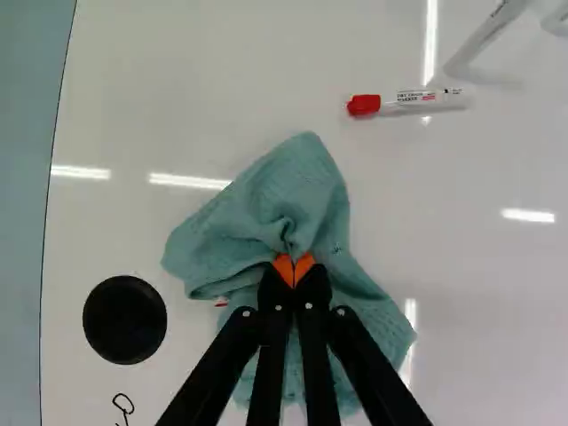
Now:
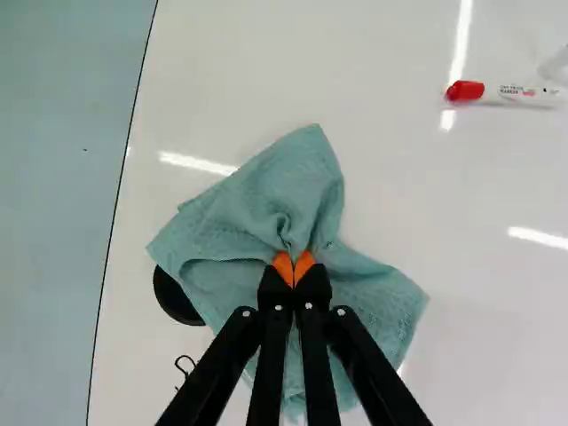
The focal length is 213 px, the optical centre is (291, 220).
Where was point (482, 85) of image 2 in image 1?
[378, 97]
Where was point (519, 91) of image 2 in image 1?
[418, 97]
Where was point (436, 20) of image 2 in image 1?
[331, 36]
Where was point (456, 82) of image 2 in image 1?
[353, 97]
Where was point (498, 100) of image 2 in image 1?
[398, 109]
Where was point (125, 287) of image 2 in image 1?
[58, 330]
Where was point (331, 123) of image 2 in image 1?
[238, 150]
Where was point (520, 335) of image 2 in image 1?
[452, 340]
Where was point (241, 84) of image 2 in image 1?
[147, 122]
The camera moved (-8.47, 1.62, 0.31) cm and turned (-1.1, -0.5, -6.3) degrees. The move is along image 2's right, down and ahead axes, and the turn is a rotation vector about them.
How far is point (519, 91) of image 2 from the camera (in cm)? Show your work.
Same point in image 1: (418, 97)
Lens distortion: too large to triangulate
Depth by eye ≈ 19.6 cm
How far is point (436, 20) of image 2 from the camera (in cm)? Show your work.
Same point in image 1: (331, 36)
Lens distortion: too large to triangulate
Depth by eye ≈ 21.3 cm
